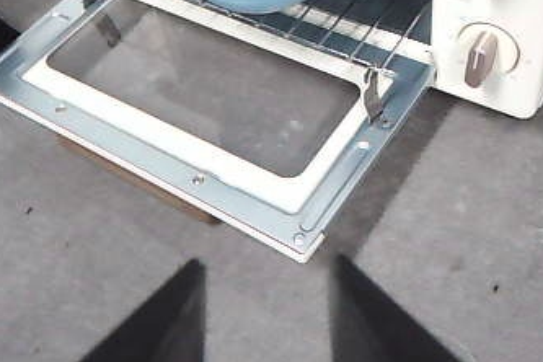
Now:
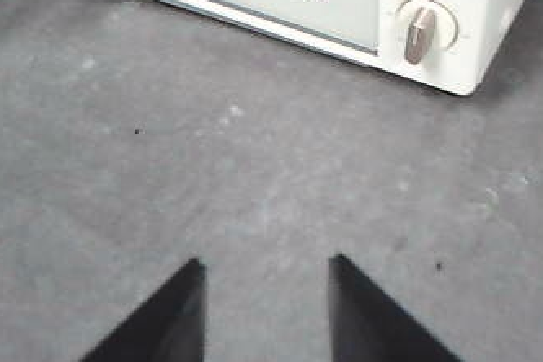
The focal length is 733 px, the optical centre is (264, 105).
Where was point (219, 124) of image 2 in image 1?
[278, 138]
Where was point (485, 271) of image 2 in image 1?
[542, 295]
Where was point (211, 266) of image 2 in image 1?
[269, 278]
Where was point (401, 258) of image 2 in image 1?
[457, 279]
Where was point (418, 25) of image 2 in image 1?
[479, 49]
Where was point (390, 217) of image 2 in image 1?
[447, 237]
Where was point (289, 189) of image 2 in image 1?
[347, 206]
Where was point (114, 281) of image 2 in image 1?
hidden
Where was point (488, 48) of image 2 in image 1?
out of view
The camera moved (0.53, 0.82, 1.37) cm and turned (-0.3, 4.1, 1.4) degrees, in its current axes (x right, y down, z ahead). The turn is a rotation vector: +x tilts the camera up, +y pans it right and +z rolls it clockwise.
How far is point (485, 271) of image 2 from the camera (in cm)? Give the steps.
Match in image 1: (542, 295)
Lens distortion: small
Corrected for the turn = (542, 295) rotated by (0.3, -4.1, -1.4) degrees = (488, 280)
Shift in y = 280 - 271 = 9 px, too small to triangulate
Depth ~ 40.8 cm
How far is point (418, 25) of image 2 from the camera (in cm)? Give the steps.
Match in image 1: (479, 49)
Lens distortion: small
Corrected for the turn = (479, 49) rotated by (0.3, -4.1, -1.4) degrees = (422, 42)
Shift in y = 42 - 25 = 17 px
Pixels from centre = 42 - 105 = -63 px
Depth = (focal length * move down - pixels from centre * move ahead) / shift = (733 * 0.82 - (-63) * 1.37) / 17 = (601.06 - (-86.31)) / 17 = 687.37 / 17 = 40.4 cm
